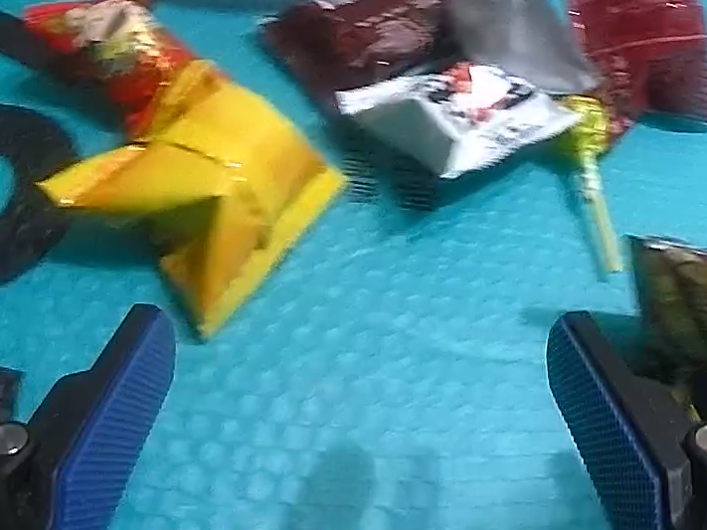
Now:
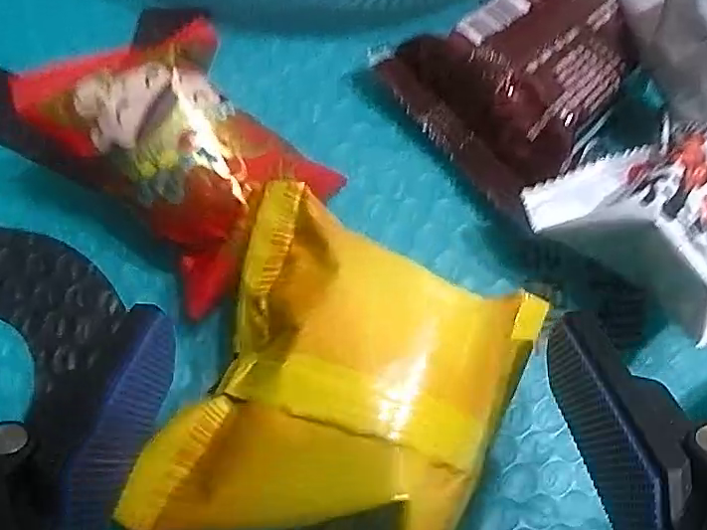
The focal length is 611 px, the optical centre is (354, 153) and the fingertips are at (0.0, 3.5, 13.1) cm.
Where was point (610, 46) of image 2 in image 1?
[429, 18]
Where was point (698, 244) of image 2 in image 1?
[456, 122]
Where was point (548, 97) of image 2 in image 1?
[368, 42]
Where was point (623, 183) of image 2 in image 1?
[407, 86]
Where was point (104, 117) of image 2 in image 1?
[84, 25]
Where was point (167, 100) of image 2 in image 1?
[124, 16]
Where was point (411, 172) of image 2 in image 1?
[278, 91]
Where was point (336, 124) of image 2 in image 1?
[232, 62]
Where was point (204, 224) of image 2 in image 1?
[141, 86]
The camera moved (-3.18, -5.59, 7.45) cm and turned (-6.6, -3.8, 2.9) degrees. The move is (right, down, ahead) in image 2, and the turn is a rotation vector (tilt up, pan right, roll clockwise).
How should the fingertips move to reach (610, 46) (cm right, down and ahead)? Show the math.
In image 1: (429, 18)
Lens distortion: too large to triangulate
Estimated depth ≈ 16.9 cm
Right of the camera ≈ 7.6 cm
Down from the camera ≈ -3.2 cm
Offset = (right, down, depth) − fingertips = (7.6, -3.2, 16.9) − (0.0, 3.5, 13.1) = (7.6, -6.7, 3.8) cm
Is that point where the fingertips would close? no
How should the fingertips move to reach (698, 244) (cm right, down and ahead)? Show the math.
In image 1: (456, 122)
Lens distortion: too large to triangulate
Estimated depth ≈ 12.0 cm
Right of the camera ≈ 7.7 cm
Down from the camera ≈ 2.0 cm
Offset = (right, down, depth) − fingertips = (7.7, 2.0, 12.0) − (0.0, 3.5, 13.1) = (7.7, -1.5, -1.1) cm
Is that point where the fingertips would close? no
